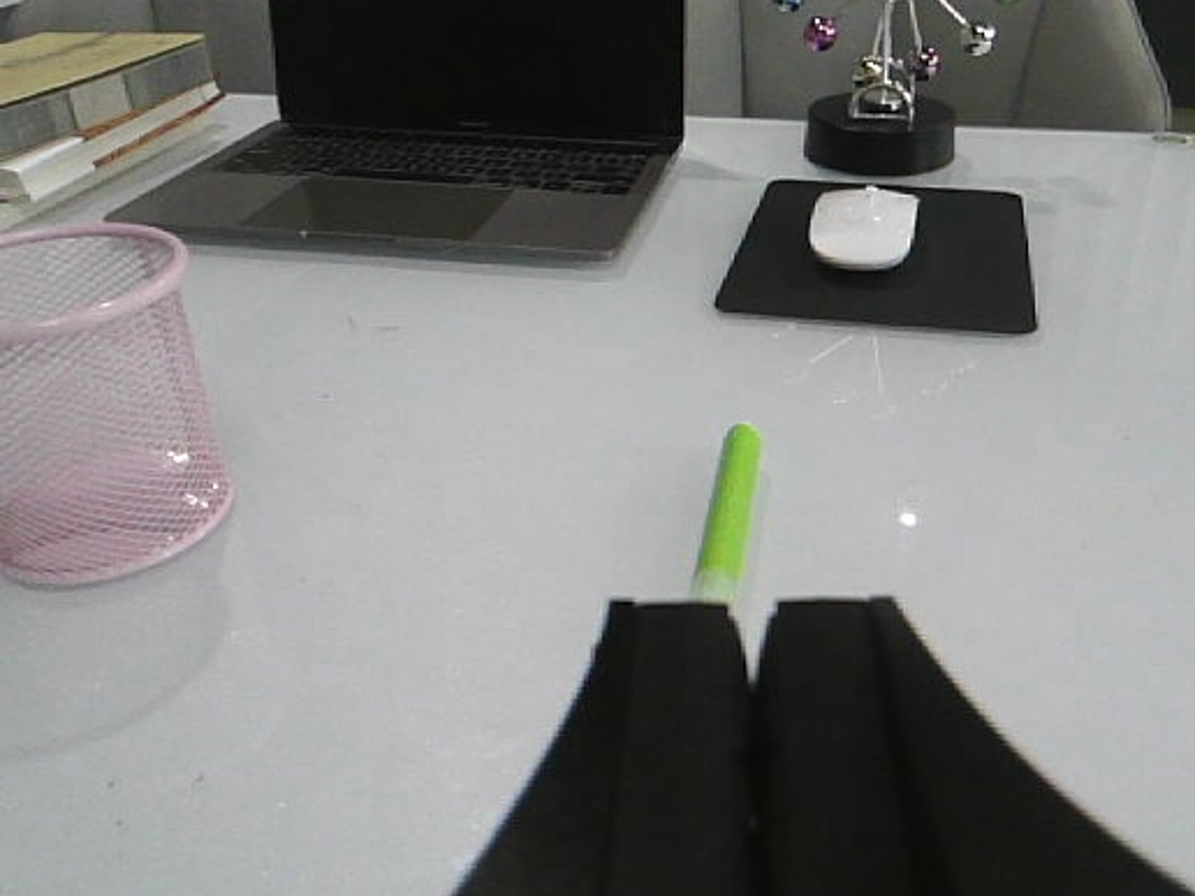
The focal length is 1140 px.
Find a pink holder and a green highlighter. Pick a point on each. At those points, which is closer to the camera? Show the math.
Pink holder: pixel (93, 401), depth ~ 37.0 cm
Green highlighter: pixel (730, 508), depth ~ 41.8 cm
Depths: 37.0 < 41.8
Closer to the camera: pink holder
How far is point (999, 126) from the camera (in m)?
1.029
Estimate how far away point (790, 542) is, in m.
0.416
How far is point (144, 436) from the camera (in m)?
0.388
